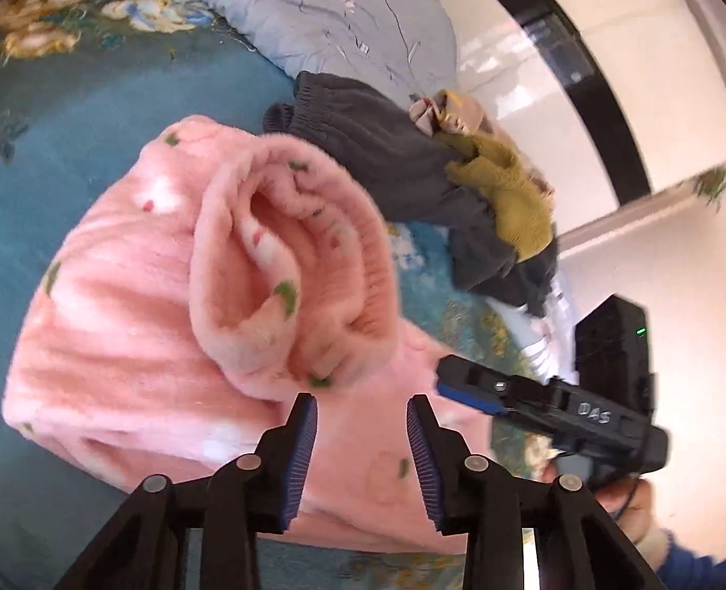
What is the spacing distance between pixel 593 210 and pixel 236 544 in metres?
2.066

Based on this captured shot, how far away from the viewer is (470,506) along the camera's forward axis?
64mm

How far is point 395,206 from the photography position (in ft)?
1.279

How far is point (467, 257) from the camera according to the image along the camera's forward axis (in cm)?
45.0

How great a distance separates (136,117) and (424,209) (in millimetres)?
359

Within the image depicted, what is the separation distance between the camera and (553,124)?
1287mm

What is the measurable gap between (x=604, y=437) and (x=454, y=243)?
0.355 metres

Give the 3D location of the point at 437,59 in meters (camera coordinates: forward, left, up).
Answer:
(0.773, -0.231, 0.731)

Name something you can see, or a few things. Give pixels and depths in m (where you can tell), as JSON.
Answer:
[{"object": "pink fleece garment", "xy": [145, 347]}, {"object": "pale blue flowered quilt", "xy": [333, 18]}, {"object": "olive garment", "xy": [510, 195], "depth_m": 0.418}, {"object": "thick open roll", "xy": [291, 263]}]

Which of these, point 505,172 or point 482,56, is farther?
point 482,56

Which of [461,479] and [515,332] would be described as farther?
[515,332]

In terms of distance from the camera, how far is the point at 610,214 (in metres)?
1.458

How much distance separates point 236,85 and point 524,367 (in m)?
0.714

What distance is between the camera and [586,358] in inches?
7.59

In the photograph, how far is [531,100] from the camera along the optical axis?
1249 mm

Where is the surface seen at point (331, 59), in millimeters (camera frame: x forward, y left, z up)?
(389, 45, 361)

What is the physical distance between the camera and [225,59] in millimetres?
312

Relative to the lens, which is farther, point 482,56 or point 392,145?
point 482,56
